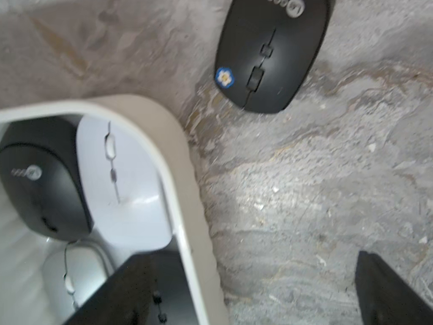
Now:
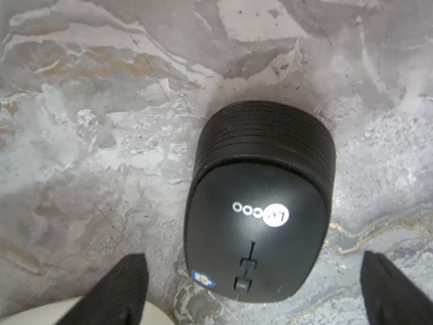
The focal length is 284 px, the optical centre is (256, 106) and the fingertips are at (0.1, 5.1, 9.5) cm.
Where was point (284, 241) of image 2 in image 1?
[296, 32]
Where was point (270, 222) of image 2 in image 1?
[290, 13]
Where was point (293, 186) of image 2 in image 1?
out of view
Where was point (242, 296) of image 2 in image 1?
[249, 100]
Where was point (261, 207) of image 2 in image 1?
out of view
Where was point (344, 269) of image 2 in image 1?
[323, 108]
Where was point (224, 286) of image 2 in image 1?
[240, 82]
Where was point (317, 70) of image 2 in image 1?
out of view
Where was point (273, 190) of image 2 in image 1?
out of view
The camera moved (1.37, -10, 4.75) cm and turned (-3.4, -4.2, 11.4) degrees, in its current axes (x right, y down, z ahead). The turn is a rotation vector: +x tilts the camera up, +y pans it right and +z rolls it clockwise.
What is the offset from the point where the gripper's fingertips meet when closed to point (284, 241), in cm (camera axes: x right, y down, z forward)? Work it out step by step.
Match in image 1: (296, 32)
Lens distortion: small
Corrected for the turn = (296, 32) rotated by (3.4, 4.2, -11.4) degrees = (301, 4)
Disparity in y = 4 − 241 = -237 px
Pixels from centre = 4 − 106 = -102 px
Depth = (focal length × move down − pixels from centre × move ahead) ÷ disparity = (284 × (-10) − (-102) × 4.75) ÷ (-237) = (-2840 − (-484.5)) ÷ (-237) = -2355.5 ÷ (-237) = 9.9 cm
Right of the camera ≈ 1.0 cm
Down from the camera ≈ 4.4 cm
Offset = (right, down, depth) − fingertips = (1.0, 4.4, 9.9) − (0.1, 5.1, 9.5) = (0.9, -0.7, 0.4) cm
Between the fingers? maybe
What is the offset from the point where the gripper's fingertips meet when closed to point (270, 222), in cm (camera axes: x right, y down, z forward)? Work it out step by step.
Match in image 1: (290, 13)
Lens distortion: small
Corrected for the turn = (290, 13) rotated by (3.4, 4.2, -11.4) degrees = (291, -14)
Disparity in y = -14 − 222 = -236 px
Pixels from centre = -14 − 106 = -120 px
Depth = (focal length × move down − pixels from centre × move ahead) ÷ disparity = (284 × (-10) − (-120) × 4.75) ÷ (-236) = (-2840 − (-570)) ÷ (-236) = -2270 ÷ (-236) = 9.6 cm
Right of the camera ≈ 0.5 cm
Down from the camera ≈ 3.7 cm
Offset = (right, down, depth) − fingertips = (0.5, 3.7, 9.6) − (0.1, 5.1, 9.5) = (0.4, -1.4, 0.1) cm
Between the fingers? maybe
